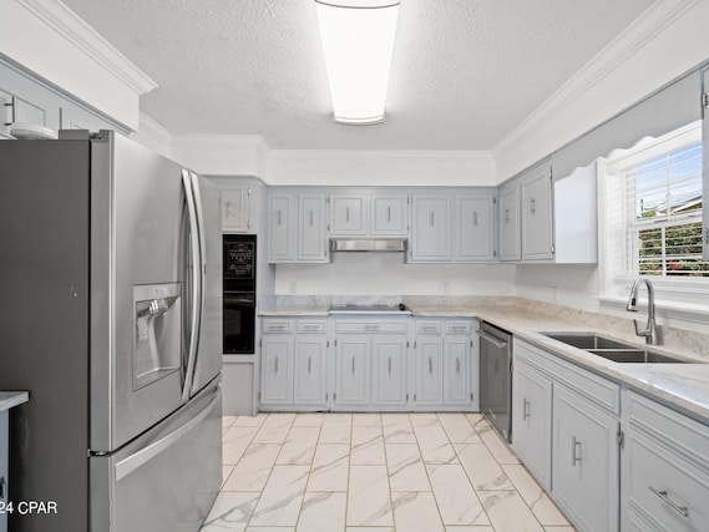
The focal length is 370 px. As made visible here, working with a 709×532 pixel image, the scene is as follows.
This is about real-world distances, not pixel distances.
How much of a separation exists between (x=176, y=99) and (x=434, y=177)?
8.25 ft

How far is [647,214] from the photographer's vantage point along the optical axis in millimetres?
2421

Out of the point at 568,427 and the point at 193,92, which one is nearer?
the point at 568,427

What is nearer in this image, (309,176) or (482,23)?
(482,23)

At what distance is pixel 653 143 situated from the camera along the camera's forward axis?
2305 millimetres

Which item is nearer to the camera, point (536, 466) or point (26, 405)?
point (26, 405)

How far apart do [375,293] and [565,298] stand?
192 cm

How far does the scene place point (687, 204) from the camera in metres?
2.12

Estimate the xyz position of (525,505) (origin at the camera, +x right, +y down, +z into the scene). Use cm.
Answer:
(101, 141, 213)

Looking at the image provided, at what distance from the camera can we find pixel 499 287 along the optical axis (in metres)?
4.20

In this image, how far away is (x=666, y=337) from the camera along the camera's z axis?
2039mm

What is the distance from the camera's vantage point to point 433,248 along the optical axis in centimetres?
391

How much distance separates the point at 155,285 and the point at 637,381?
1953mm

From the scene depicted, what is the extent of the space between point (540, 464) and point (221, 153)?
3.64 meters

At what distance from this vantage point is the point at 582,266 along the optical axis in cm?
293

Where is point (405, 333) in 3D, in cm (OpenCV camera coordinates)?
(51, 66, 361)

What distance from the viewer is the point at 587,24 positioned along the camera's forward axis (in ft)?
5.96

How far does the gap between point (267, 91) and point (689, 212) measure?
280 centimetres

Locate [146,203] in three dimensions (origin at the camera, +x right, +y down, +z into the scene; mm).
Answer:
(-809, -243, 1465)

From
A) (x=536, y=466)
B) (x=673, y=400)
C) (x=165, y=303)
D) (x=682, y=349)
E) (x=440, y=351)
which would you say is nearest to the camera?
(x=673, y=400)

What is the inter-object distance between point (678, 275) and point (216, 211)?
9.08 feet

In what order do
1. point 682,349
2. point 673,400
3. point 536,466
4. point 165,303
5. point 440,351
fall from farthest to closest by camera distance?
point 440,351 → point 536,466 → point 682,349 → point 165,303 → point 673,400

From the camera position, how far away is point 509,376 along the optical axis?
2797 millimetres
